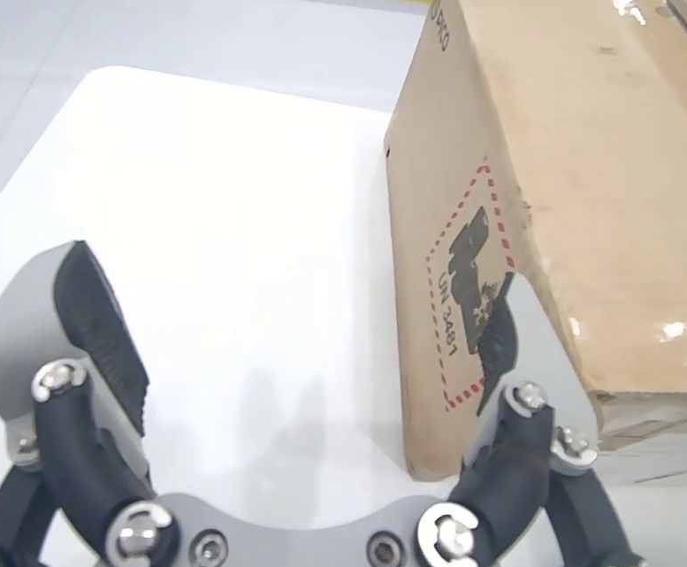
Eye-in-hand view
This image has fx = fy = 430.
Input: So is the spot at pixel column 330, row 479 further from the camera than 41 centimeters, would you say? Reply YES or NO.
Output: NO.
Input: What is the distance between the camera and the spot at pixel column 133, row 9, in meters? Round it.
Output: 1.51 meters.
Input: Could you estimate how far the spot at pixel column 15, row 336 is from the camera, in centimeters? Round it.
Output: 7 centimeters.
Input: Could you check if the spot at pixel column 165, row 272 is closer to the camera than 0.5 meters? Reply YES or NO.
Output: YES.
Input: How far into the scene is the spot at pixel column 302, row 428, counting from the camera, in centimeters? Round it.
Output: 26 centimeters.
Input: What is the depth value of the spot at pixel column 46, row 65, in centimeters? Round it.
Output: 124 centimeters.
